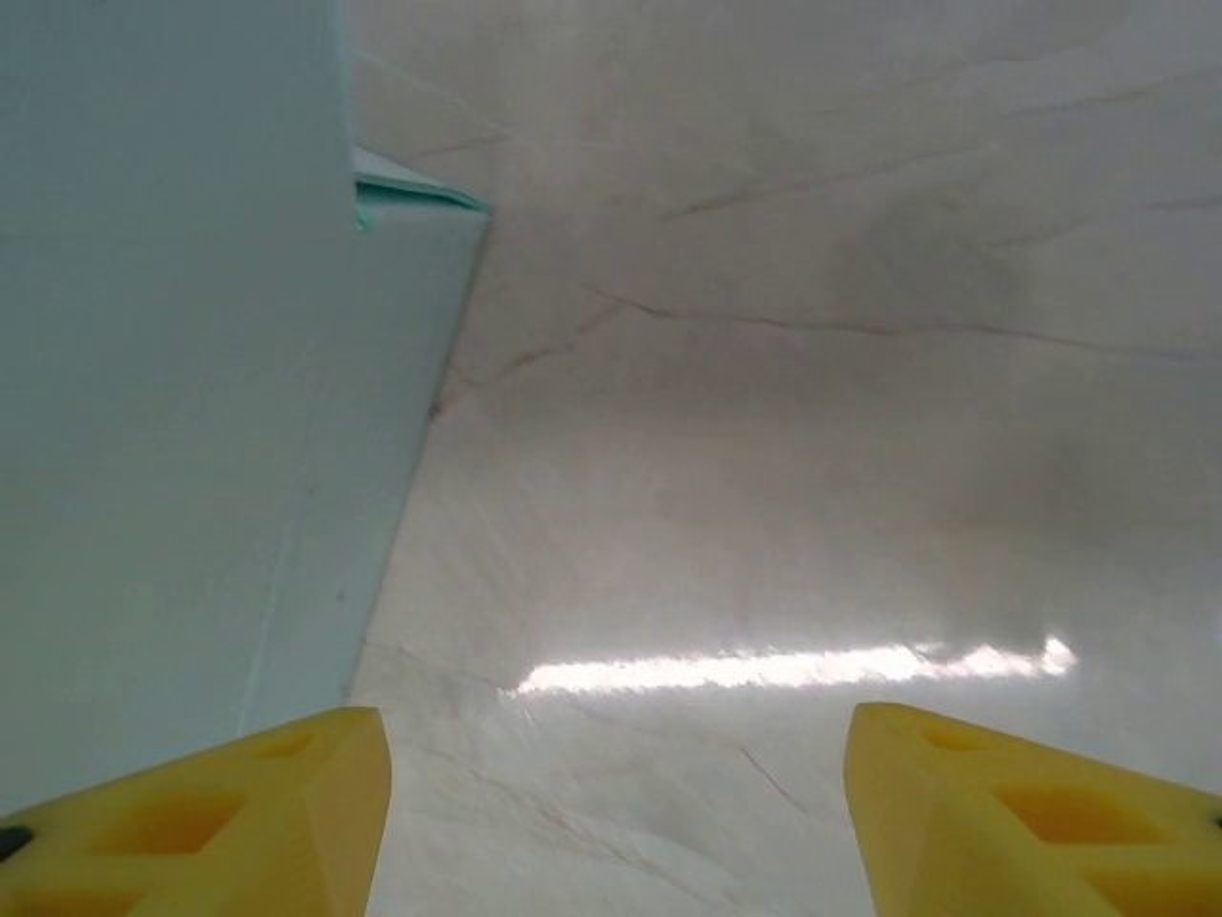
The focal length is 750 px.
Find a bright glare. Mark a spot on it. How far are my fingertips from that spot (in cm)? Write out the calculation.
Where the fingertips would meet: pixel (614, 744), depth: about 9.3 cm
Bright glare: pixel (881, 663), depth: about 13.0 cm
Forward = object depth - fingertip depth = 13.0 - 9.3 = 3.7 cm
Right of the fingertips: about 4.7 cm
Down from the fingertips: about 0.0 cm
Straight-line distance = sqrt(forward^2 + right^2 + down^2) = sqrt(3.7^2 + 4.7^2 + 0.0^2) = 6.0 cm
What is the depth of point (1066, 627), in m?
0.12
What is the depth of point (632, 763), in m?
0.15
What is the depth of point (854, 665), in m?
0.13
